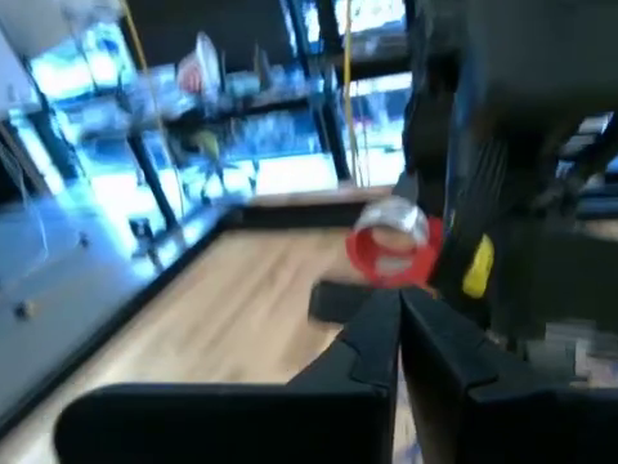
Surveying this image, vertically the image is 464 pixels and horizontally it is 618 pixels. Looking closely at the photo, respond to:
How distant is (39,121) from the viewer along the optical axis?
401.4 cm

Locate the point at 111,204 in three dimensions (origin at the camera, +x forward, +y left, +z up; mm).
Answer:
(3906, 1742, 245)

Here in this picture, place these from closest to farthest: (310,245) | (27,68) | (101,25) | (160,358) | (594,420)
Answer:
(594,420) → (160,358) → (310,245) → (101,25) → (27,68)

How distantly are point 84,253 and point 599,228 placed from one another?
3248mm

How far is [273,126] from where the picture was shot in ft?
11.847

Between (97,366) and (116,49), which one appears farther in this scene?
(116,49)

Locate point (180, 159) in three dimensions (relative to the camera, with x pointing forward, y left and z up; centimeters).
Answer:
(345.3, 100.7, 57.9)

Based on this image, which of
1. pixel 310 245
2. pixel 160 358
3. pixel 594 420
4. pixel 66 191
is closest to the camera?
pixel 594 420

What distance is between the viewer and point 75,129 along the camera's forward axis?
8.216 ft

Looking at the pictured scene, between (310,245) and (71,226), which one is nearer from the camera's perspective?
(310,245)

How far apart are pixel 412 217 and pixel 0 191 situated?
183.56 inches

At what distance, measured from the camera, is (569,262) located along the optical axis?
142 mm

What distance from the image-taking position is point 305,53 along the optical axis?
9.731 ft

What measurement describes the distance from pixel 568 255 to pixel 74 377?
20.27 inches

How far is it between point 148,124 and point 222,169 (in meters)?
1.146

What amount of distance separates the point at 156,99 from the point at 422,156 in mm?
2334

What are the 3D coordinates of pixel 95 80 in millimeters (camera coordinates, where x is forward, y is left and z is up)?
(3534, 1694, 1214)

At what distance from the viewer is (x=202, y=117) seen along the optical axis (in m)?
2.122

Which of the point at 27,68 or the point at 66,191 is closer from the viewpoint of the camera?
the point at 27,68

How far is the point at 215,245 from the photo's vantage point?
70.1 centimetres

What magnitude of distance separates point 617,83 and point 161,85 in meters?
2.888

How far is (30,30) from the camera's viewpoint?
3.508m

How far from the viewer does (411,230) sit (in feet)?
1.430
